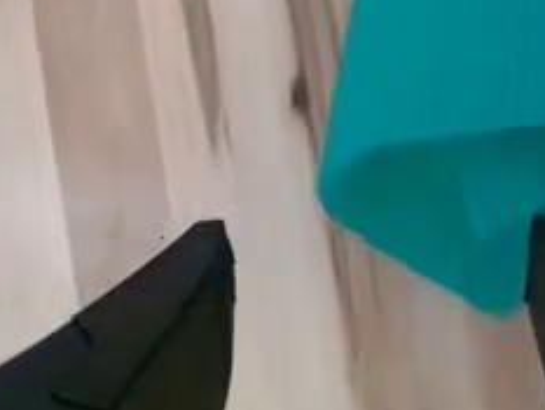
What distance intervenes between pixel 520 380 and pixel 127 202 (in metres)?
0.125

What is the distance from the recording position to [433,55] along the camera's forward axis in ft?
0.343

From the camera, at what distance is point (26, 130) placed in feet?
0.838

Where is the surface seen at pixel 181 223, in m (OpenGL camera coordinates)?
(-0.026, -0.005, -0.227)

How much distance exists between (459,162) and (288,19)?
0.336 ft

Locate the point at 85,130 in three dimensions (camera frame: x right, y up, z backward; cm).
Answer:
(-5.9, 2.4, -24.2)

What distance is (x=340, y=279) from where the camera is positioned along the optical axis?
0.203 m

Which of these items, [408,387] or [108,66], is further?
[108,66]

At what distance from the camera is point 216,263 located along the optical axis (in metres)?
0.090

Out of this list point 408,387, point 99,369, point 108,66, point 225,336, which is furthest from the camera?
point 108,66

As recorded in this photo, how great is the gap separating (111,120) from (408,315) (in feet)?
0.355

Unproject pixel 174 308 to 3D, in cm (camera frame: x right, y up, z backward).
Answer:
(-1.0, -1.0, -7.8)

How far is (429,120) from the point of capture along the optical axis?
10.3 centimetres

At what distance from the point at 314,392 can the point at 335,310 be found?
2.5 centimetres

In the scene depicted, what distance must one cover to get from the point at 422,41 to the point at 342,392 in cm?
12.5

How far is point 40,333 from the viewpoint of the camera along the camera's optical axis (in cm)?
26.7

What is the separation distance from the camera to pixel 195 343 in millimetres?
82

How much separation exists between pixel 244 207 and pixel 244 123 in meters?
0.024

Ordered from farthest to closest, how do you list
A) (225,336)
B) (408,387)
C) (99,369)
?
(408,387) > (225,336) > (99,369)

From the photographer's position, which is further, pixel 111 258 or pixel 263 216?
pixel 111 258

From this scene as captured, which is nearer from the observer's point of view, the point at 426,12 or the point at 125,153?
the point at 426,12

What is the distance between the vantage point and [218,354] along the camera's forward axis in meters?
0.092

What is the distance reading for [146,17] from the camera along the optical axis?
0.222 meters
